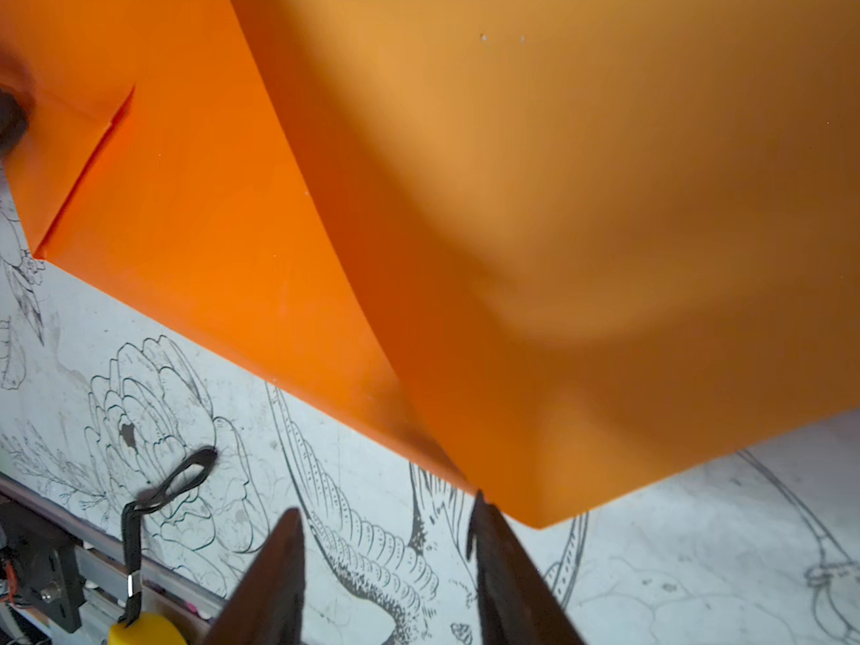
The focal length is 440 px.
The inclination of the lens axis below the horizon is 61 deg.
